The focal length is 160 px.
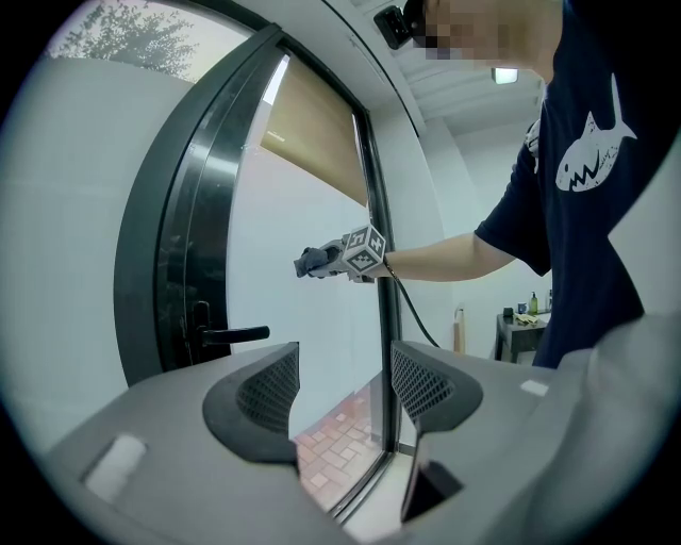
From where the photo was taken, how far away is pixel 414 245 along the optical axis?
0.813m

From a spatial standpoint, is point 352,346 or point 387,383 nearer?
point 352,346

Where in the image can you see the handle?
[229,335]

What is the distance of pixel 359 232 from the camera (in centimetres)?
34.2

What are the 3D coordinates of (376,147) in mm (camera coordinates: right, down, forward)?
(222, -810, 904)

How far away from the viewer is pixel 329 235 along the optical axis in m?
0.551

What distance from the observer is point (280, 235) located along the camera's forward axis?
40.2 cm

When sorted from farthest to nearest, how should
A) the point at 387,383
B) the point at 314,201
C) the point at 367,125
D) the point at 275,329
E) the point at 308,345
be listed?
the point at 367,125 → the point at 387,383 → the point at 314,201 → the point at 308,345 → the point at 275,329

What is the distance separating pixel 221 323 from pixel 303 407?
0.330 meters

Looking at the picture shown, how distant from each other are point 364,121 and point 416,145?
43.3 centimetres

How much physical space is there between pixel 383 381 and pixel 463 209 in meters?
1.283

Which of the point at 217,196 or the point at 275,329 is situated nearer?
the point at 217,196

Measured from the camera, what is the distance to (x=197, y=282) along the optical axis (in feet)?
0.757

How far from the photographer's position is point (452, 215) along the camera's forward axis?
3.396 ft

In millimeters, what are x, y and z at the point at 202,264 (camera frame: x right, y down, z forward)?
(-258, -9, 242)

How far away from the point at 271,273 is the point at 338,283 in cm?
24.9

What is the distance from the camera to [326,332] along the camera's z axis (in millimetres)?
481

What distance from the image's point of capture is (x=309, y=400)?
0.385 meters
